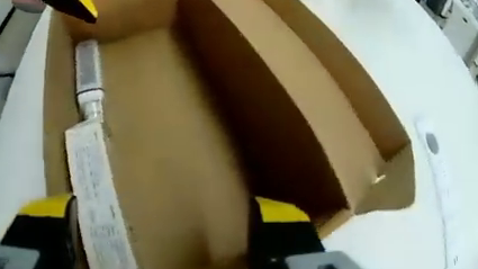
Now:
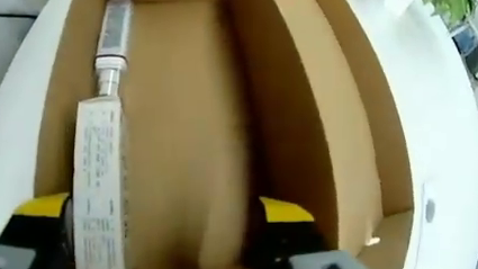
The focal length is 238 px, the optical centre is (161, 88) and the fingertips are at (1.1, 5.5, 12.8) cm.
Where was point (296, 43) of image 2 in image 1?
[251, 43]
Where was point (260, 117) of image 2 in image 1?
[237, 116]
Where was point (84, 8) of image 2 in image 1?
[59, 51]
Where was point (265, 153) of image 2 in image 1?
[248, 142]
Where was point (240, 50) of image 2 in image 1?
[202, 61]
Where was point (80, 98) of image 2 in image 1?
[67, 127]
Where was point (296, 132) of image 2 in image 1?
[274, 119]
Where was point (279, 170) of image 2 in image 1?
[266, 154]
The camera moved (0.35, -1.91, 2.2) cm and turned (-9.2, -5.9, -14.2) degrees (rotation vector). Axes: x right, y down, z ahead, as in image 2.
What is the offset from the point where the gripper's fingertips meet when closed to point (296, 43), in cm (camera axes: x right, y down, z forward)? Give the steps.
Same point in image 1: (251, 43)
Lens distortion: too large to triangulate
Estimated depth ~ 14.0 cm
Right of the camera ~ 9.1 cm
Down from the camera ~ -3.1 cm
Offset = (right, down, depth) - fingertips = (9.1, -3.1, 14.0) - (1.1, 5.5, 12.8) = (8.0, -8.6, 1.2) cm
Between the fingers? no
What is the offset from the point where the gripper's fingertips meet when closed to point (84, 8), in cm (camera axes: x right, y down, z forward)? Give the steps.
Same point in image 1: (59, 51)
Lens distortion: too large to triangulate
Estimated depth ~ 18.6 cm
Right of the camera ~ -6.5 cm
Down from the camera ~ -6.8 cm
Offset = (right, down, depth) - fingertips = (-6.5, -6.8, 18.6) - (1.1, 5.5, 12.8) = (-7.6, -12.3, 5.8) cm
Between the fingers? no
